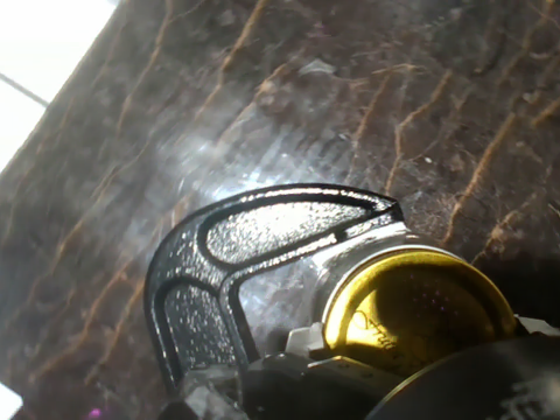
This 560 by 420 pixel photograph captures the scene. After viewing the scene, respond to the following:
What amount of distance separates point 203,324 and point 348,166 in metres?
0.113

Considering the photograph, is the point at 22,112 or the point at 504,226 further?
the point at 22,112

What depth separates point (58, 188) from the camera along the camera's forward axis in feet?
0.953

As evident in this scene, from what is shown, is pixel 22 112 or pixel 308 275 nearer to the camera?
pixel 308 275

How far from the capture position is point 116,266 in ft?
0.936

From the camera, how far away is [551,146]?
27.7 centimetres

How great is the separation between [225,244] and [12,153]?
0.126 metres

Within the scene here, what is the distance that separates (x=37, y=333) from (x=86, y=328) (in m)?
0.025

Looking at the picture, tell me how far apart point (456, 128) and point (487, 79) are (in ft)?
0.105

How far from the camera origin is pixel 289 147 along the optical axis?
285 millimetres

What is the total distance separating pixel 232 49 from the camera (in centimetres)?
29.1

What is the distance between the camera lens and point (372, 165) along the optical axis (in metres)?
0.282

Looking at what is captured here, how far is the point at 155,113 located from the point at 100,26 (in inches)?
2.23

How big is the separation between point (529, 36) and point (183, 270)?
0.225 metres

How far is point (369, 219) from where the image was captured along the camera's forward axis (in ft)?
0.860

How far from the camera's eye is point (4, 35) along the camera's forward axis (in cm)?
30.0

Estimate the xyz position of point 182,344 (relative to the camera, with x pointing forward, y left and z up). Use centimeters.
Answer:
(27.9, 5.0, -7.0)

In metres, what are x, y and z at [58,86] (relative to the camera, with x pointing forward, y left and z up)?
(0.296, 0.118, 0.066)

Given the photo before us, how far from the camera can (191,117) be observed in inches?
11.38

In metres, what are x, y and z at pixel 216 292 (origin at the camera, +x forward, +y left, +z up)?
(0.276, 0.033, -0.043)
